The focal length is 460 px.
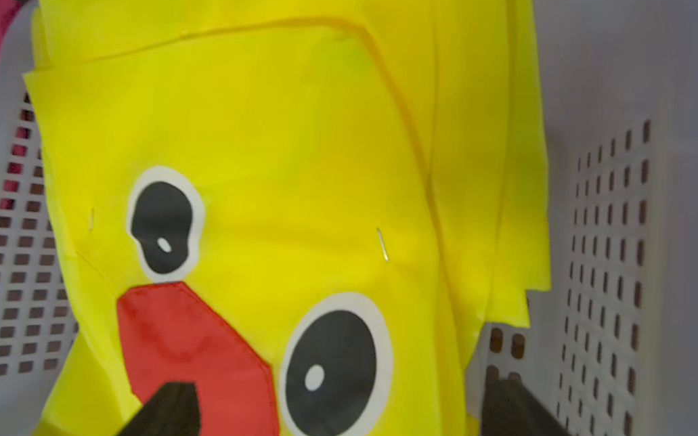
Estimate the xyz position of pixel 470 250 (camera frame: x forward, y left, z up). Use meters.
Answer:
(0.163, -0.040, -0.009)

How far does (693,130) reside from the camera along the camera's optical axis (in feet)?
0.368

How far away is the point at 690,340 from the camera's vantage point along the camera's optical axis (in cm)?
11.4

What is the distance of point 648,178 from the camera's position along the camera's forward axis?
0.426ft

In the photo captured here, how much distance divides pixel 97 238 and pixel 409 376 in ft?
0.530

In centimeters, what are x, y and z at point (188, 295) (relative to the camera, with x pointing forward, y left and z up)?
(21.1, 7.5, -3.2)

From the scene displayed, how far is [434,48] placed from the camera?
0.153 metres

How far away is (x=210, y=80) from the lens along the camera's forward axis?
175mm

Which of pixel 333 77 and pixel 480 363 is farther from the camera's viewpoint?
pixel 480 363

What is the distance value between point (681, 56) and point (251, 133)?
0.134 meters

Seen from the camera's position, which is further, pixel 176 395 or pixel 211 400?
pixel 211 400

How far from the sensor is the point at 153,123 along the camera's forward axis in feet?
0.632

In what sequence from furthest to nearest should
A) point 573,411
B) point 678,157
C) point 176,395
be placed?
1. point 573,411
2. point 678,157
3. point 176,395

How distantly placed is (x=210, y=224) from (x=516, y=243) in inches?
4.78

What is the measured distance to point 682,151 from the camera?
115mm

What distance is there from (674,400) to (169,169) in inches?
7.17

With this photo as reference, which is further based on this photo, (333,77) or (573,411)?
(573,411)

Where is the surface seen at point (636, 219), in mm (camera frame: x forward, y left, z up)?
(138, -80, 1)

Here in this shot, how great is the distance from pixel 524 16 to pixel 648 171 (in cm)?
5.8

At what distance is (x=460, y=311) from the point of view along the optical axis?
16.9cm

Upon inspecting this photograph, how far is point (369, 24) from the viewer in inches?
5.83

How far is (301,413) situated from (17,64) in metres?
0.249

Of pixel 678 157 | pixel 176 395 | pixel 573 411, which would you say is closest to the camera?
pixel 176 395
